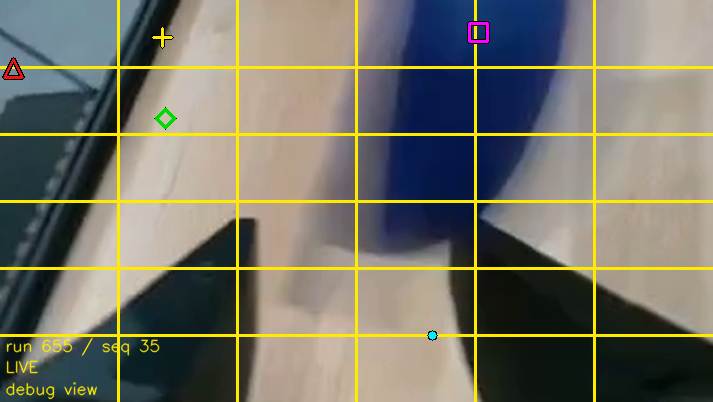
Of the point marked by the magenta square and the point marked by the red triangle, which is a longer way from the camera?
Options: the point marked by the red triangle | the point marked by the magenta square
the point marked by the red triangle
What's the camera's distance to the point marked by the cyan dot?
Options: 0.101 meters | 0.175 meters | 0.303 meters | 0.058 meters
0.303 meters
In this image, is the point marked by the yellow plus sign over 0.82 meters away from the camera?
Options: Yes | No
No
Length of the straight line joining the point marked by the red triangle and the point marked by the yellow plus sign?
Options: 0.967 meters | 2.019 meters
2.019 meters
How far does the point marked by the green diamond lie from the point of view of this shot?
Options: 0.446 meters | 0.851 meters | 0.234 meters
0.446 meters
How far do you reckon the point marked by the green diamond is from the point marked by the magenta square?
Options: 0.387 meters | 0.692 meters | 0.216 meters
0.387 meters
